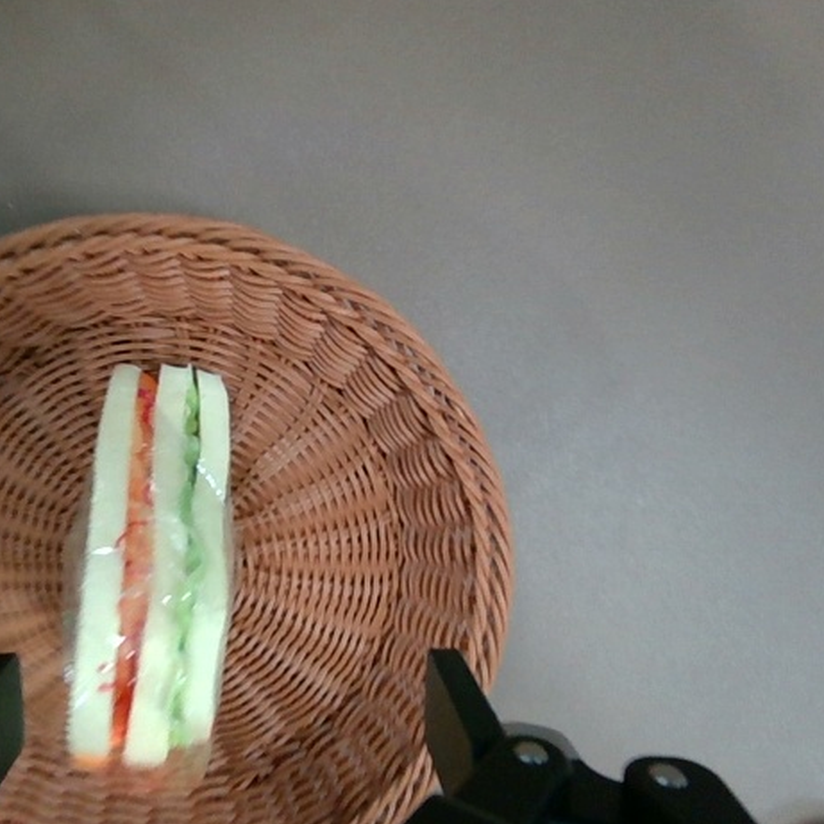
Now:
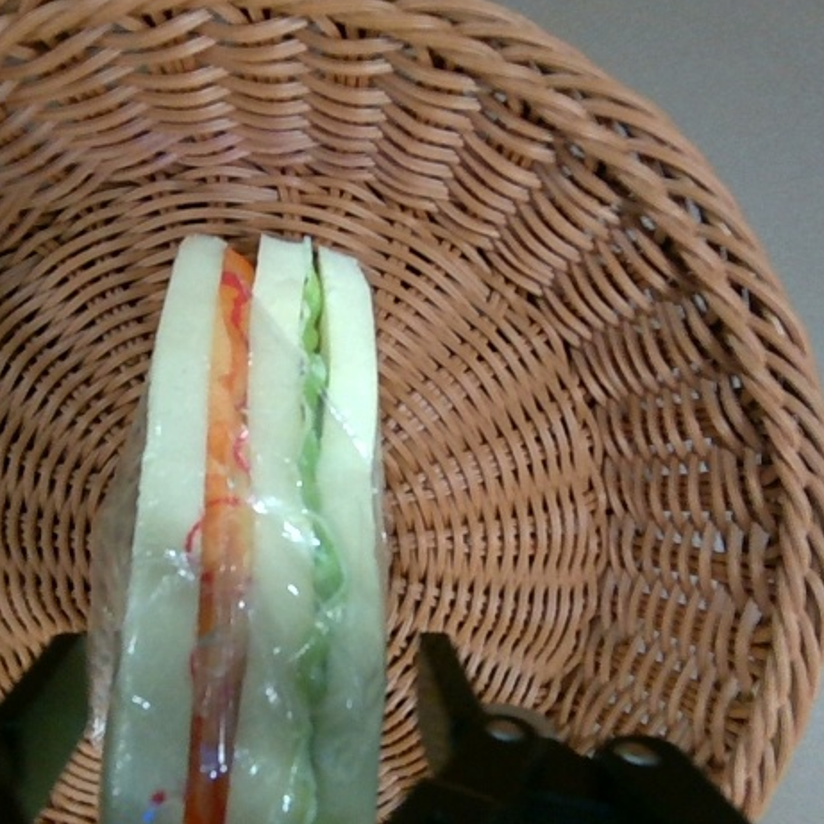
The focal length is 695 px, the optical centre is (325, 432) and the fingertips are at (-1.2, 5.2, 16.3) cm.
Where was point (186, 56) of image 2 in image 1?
[112, 269]
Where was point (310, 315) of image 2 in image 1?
[190, 413]
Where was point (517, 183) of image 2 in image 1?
[312, 329]
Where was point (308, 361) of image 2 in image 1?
[188, 441]
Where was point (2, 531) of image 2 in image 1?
[2, 554]
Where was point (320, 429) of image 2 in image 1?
[194, 481]
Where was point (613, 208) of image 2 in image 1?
[362, 346]
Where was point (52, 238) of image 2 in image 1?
[32, 364]
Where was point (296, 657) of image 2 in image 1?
[175, 604]
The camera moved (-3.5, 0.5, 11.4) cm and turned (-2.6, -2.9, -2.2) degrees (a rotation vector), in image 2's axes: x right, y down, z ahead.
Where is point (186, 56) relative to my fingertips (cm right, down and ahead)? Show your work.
Same point in image 1: (112, 269)
Lens distortion: small
Without the rotation = (112, 269) rotated by (2.6, 2.9, 2.2) degrees = (155, 230)
Parallax in y = 230 - 56 = 174 px
Pixels from centre = 230 - 432 = -202 px
Depth = (focal length * move down - pixels from centre * move ahead) / parallax = (695 * 0.5 - (-202) * 11.4) / 174 = (347.5 - (-2302.8)) / 174 = 2650.3 / 174 = 15.2 cm
Right of the camera = (x - centre x) * depth / focal length = (186 - 325) * 15.2 / 695 = -3.0 cm
Down from the camera = (y - centre y) * depth / focal length = (56 - 432) * 15.2 / 695 = -8.2 cm
Offset = (right, down, depth) - fingertips = (-3.0, -8.2, 15.2) - (-1.2, 5.2, 16.3) = (-1.8, -13.4, -1.1) cm
If I closed now, would that point be between the fingertips? no
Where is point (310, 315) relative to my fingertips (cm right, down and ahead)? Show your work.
Same point in image 1: (190, 413)
Lens distortion: small
Without the rotation = (190, 413) rotated by (2.6, 2.9, 2.2) degrees = (227, 377)
Parallax in x = 227 - 310 = -83 px
Pixels from centre = 227 - 325 = -98 px
Depth = (focal length * move right - pixels from centre * move ahead) / parallax = (695 * (-3.5) - (-98) * 11.4) / (-83) = (-2432.5 - (-1117.2)) / (-83) = -1315.3 / (-83) = 15.8 cm
Right of the camera = (x - centre x) * depth / focal length = (310 - 325) * 15.8 / 695 = -0.3 cm
Down from the camera = (y - centre y) * depth / focal length = (315 - 432) * 15.8 / 695 = -2.7 cm
Offset = (right, down, depth) - fingertips = (-0.3, -2.7, 15.8) - (-1.2, 5.2, 16.3) = (0.9, -7.9, -0.5) cm
If I closed now, would that point be between the fingertips? no
